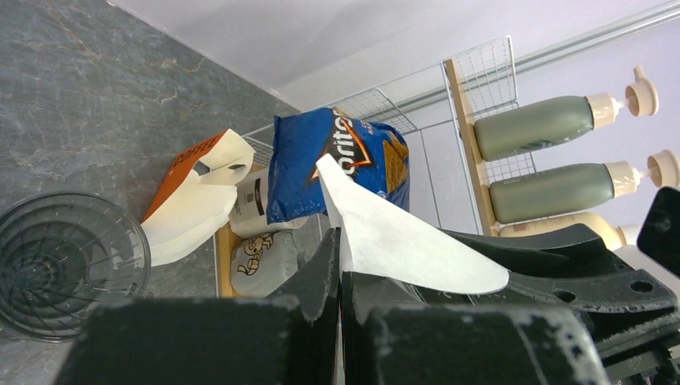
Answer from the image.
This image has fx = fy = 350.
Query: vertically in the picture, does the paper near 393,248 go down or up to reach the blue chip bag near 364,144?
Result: Up
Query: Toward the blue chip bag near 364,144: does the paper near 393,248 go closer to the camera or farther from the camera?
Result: Farther
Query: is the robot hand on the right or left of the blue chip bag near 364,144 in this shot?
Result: Left
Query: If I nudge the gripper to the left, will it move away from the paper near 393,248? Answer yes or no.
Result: Yes
